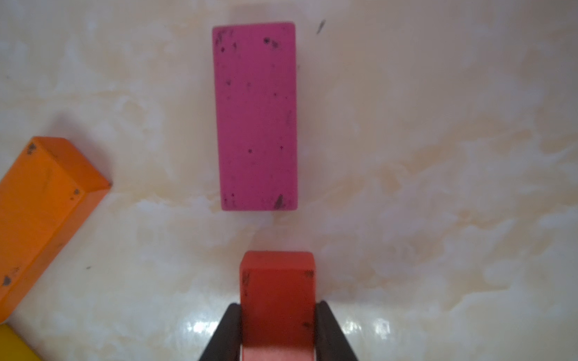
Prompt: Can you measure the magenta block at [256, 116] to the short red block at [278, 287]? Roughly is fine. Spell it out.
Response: two inches

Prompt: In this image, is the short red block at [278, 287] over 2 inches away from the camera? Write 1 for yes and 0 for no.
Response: 1

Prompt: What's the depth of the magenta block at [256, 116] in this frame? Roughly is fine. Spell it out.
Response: three inches

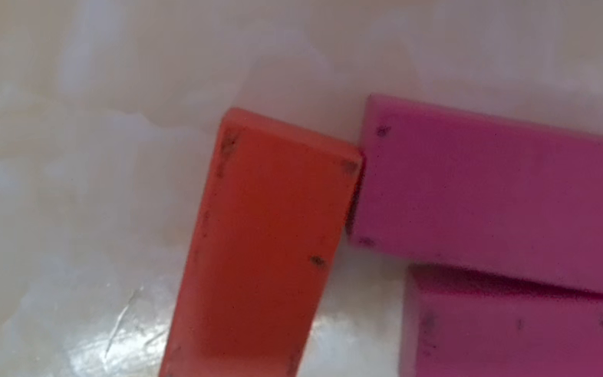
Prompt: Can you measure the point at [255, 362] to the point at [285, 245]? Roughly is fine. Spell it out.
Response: one inch

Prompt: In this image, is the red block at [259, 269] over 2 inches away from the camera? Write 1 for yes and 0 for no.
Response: 1

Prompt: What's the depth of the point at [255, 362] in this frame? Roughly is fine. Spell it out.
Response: four inches

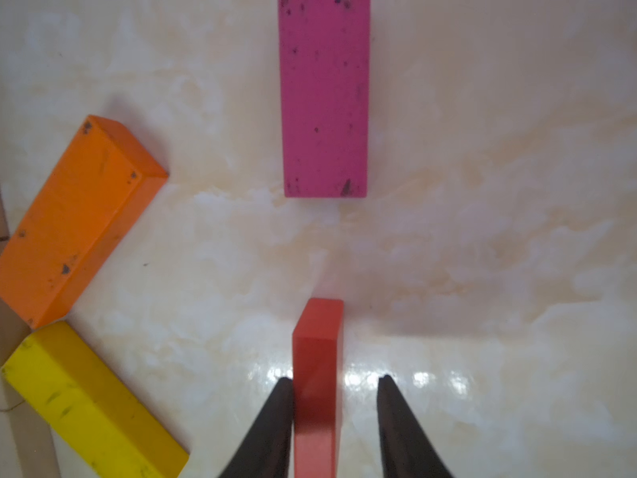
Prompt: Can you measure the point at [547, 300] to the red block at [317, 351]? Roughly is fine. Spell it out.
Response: four inches

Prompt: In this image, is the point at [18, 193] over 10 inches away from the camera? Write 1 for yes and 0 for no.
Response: 0

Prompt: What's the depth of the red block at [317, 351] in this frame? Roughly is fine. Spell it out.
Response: three inches

